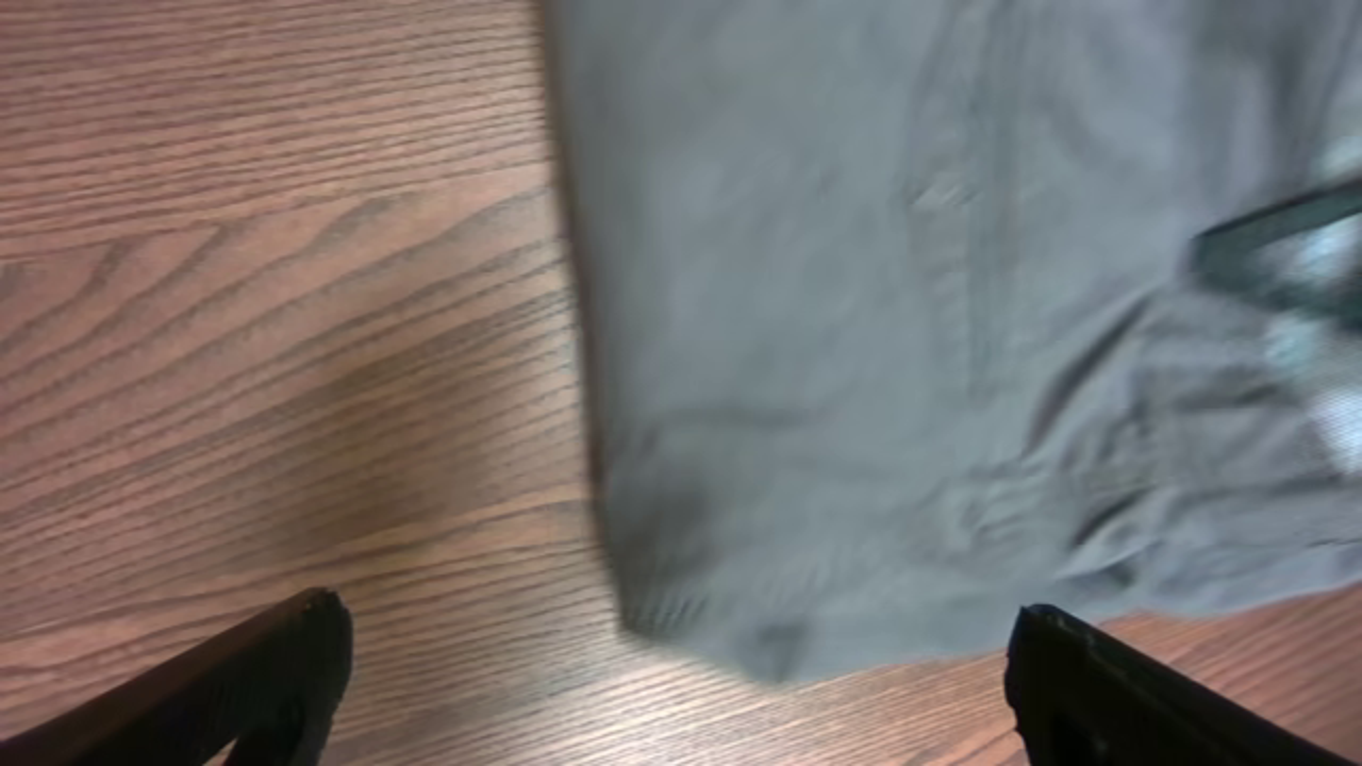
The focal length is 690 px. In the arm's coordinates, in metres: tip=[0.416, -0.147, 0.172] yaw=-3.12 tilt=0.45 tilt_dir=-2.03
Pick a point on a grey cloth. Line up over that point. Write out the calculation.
Grey cloth: pixel (948, 424)
Going straight down, the gripper lands at: (580, 444)
Offset right in the image ≈ 0.156 m
Offset up in the image ≈ 0.007 m
Image right, in the arm's axes = (cos(yaw), sin(yaw)) = (cos(-3.12), sin(-3.12)) = (-1.000, -0.022)
Image up, in the arm's axes = (-sin(yaw), cos(yaw)) = (0.022, -1.000)
Move = offset right * image right + offset up * image up = 0.156 * (-1.000, -0.022) + 0.007 * (0.022, -1.000) = (-0.156, -0.010) m
Target = tip + move = (0.416, -0.147) + (-0.156, -0.010) = (0.260, -0.157) m
Distance to move = sqrt((-0.156)^2 + (-0.010)^2) = 0.156 m
Lined up before moving (within 0.02 m)? 0.156 >= 0.02, so no
